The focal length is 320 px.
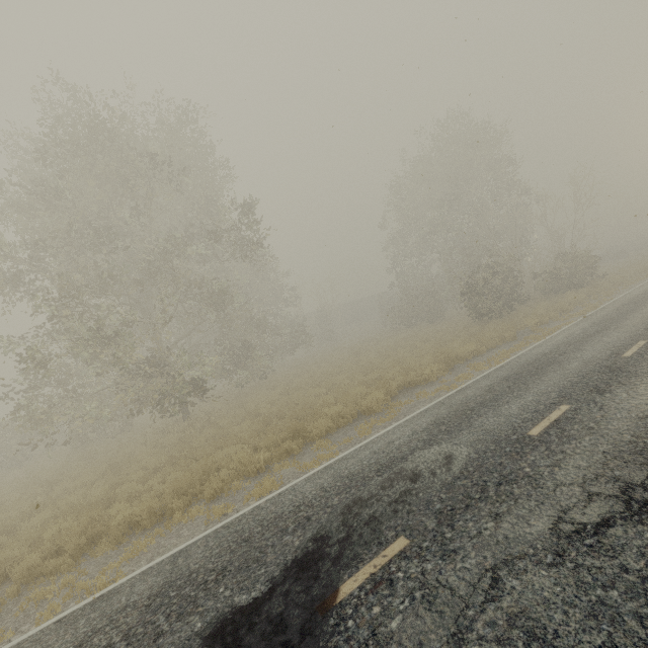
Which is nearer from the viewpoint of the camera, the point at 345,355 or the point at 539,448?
the point at 539,448

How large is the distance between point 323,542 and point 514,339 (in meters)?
14.4

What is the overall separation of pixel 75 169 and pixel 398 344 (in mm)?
20433

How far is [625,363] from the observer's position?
8328mm

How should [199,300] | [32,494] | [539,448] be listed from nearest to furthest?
[539,448], [32,494], [199,300]

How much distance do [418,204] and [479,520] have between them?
33.8m

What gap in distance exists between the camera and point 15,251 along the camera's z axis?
44.3 ft

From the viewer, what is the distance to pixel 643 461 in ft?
15.7

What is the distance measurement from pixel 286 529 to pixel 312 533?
0.64 metres

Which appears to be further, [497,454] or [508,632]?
[497,454]

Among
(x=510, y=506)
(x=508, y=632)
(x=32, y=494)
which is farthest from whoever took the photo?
(x=32, y=494)

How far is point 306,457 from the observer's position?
30.6 ft

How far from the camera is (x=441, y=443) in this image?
7102 millimetres

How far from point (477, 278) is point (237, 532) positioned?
813 inches

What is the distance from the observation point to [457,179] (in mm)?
28250

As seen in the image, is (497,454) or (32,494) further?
(32,494)

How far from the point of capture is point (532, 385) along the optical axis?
883 cm

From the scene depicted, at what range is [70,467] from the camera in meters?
16.8

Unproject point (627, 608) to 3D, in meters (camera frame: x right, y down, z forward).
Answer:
(2.82, 2.64, 3.01)

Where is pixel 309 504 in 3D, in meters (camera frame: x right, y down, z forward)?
(-0.29, 3.55, 6.37)

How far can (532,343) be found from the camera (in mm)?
14055
